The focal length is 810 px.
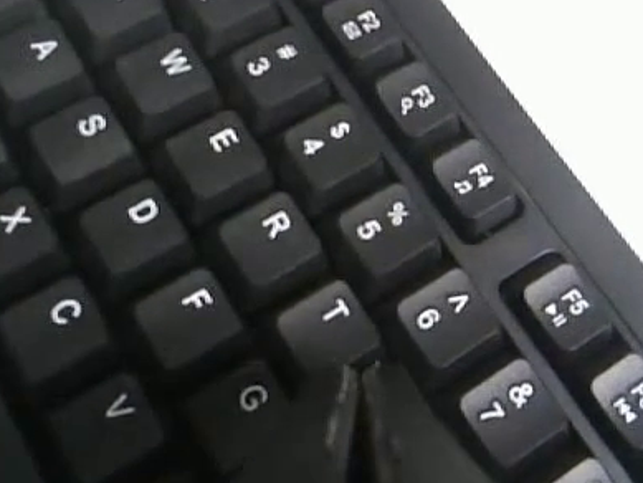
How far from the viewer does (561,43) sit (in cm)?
18.4

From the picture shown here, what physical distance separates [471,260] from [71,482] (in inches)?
3.00

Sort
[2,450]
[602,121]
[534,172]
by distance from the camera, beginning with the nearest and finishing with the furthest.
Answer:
[2,450]
[534,172]
[602,121]

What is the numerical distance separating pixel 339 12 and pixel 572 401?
8.4cm

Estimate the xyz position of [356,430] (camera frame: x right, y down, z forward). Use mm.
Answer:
(4, 23, 100)

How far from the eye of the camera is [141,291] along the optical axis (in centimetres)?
14.0

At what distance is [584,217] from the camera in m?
0.150

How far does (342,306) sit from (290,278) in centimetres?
1.0

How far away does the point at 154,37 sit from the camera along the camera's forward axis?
0.157 metres

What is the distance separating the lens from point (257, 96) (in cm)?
15.1

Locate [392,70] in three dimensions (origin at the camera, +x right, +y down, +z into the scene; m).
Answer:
(0.014, -0.033, 0.157)

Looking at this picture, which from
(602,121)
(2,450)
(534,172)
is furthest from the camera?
(602,121)

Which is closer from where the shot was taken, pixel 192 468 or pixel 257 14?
pixel 192 468

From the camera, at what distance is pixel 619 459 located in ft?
0.442

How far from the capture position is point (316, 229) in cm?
14.7

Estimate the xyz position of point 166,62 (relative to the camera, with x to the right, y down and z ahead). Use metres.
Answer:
(-0.029, -0.033, 0.153)

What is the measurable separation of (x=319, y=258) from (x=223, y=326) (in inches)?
0.80

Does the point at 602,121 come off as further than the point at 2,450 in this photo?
Yes

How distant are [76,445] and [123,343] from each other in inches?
0.69

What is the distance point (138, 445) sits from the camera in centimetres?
13.0

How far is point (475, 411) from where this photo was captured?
134mm

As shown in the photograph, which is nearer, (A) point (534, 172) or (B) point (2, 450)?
(B) point (2, 450)

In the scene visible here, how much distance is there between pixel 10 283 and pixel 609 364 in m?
0.102
